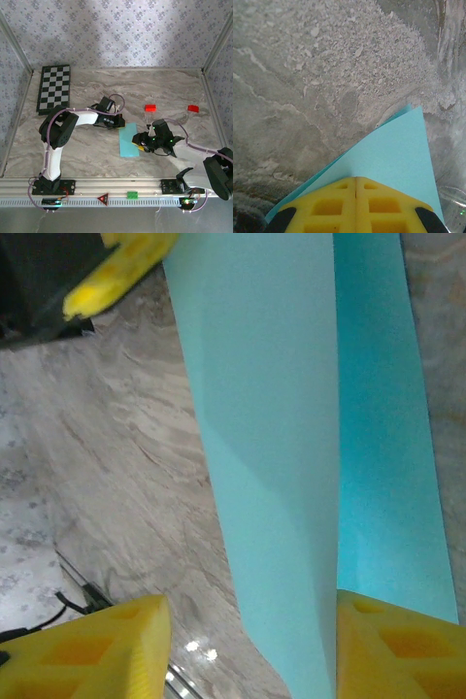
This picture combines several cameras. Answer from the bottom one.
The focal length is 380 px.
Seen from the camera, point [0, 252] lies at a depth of 0.115 m.
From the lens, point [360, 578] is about 0.119 m away.
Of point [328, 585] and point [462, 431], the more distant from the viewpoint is point [328, 585].
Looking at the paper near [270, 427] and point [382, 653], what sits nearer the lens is point [382, 653].
